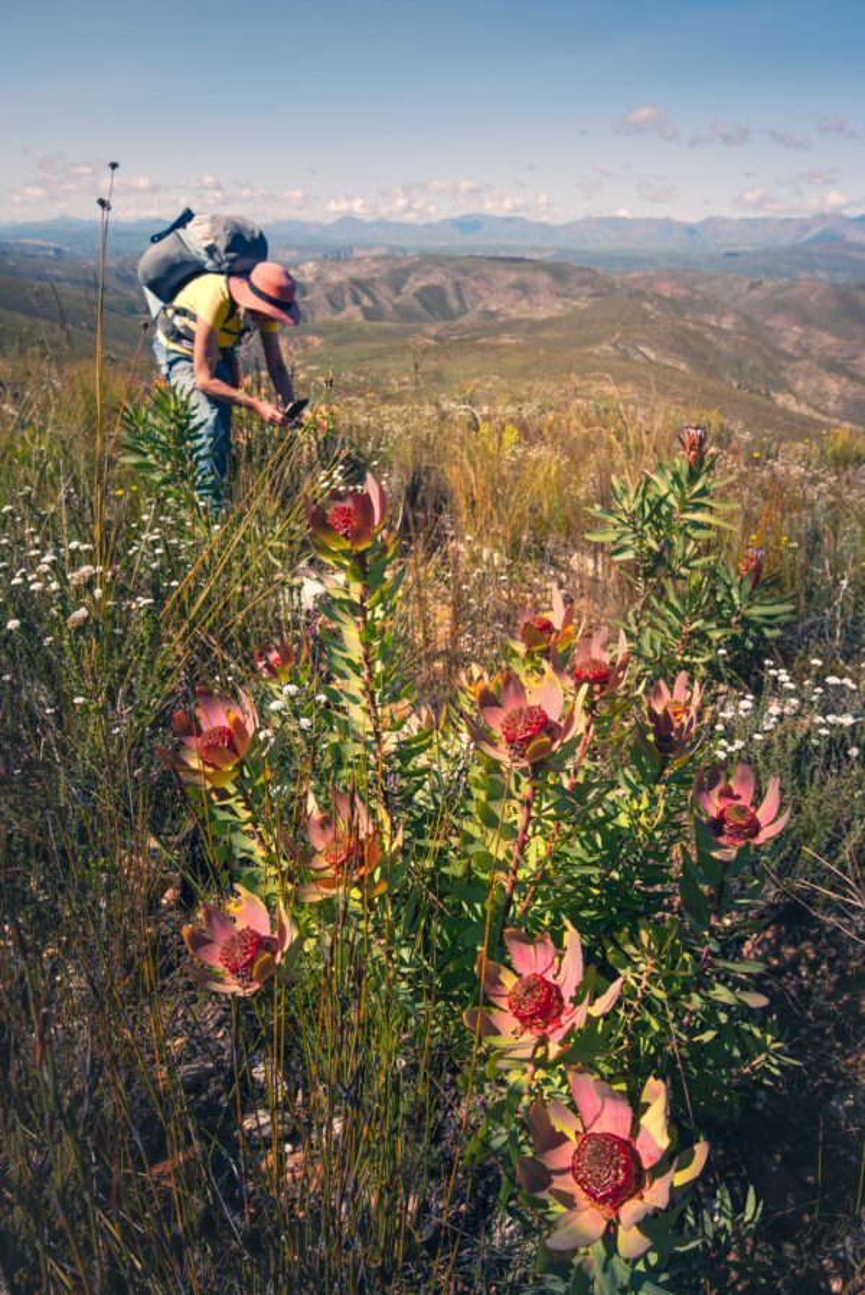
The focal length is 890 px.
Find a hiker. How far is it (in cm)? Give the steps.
Location: (211, 327)
Endpoints: (208, 218), (216, 509)
Size in pixels = √((216 − 208)² + (509 − 218)²) = 291 px
Physical size ≈ 116.0 cm
Depth = focal length × physical size / size in pixels = 890 × 116.0 / 291 = 354.8 cm
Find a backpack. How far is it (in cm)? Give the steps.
Location: (198, 254)
Endpoints: (139, 277), (260, 229)
Size in pixels = √((260 − 139)² + (277 − 229)²) = 130 px
Physical size ≈ 52.3 cm
Depth = focal length × physical size / size in pixels = 890 × 52.3 / 130 = 358.1 cm
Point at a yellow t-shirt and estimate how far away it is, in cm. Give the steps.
Location: (208, 310)
Endpoints: (160, 319), (274, 320)
Size in pixels = √((274 − 160)² + (320 − 319)²) = 114 px
Physical size ≈ 45.3 cm
Depth = focal length × physical size / size in pixels = 890 × 45.3 / 114 = 353.7 cm
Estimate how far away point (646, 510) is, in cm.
264.1
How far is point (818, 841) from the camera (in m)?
2.205
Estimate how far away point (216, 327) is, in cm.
344.8
